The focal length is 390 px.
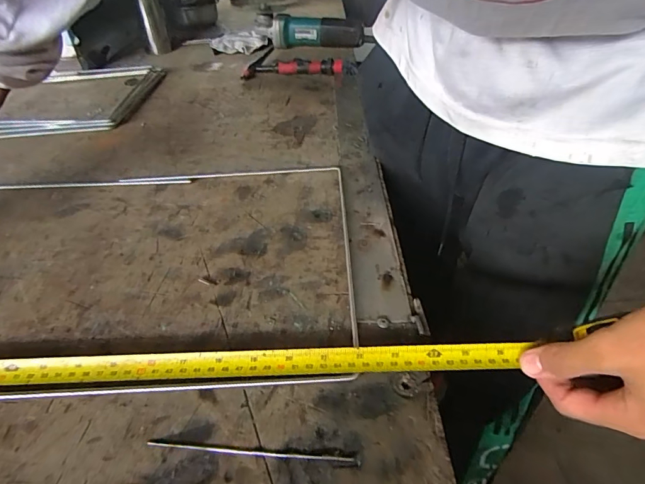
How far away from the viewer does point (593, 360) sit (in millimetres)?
228

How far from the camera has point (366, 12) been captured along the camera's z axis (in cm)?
198.0

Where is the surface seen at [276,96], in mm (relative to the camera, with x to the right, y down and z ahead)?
(-86, -274, 741)

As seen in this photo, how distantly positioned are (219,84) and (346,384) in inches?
28.35

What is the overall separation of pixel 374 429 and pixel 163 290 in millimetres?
216

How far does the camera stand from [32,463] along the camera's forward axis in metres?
0.242

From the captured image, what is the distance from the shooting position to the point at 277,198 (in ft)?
1.521

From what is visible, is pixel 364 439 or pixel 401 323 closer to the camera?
pixel 364 439

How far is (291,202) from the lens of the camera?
1.493 ft

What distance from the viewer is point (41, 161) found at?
0.570m

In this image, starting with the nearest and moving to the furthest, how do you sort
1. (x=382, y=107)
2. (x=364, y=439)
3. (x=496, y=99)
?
(x=364, y=439), (x=496, y=99), (x=382, y=107)

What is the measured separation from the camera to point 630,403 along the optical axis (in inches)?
8.93

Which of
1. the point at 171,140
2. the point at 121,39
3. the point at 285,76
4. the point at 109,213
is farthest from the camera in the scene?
the point at 121,39

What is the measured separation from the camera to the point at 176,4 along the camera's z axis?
123.7 cm

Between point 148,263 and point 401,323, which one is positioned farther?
point 148,263

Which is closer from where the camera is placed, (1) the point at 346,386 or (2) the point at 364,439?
(2) the point at 364,439

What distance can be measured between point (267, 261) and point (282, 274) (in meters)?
0.025

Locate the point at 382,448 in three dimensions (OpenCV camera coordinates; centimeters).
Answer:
(3.7, 12.7, 24.3)

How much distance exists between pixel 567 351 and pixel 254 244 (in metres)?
0.276

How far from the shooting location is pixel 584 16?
0.767 ft

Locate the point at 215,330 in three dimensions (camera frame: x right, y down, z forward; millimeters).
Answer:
(-86, 71, 317)

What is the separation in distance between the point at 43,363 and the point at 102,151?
0.397m

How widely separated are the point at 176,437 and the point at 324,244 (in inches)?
8.31
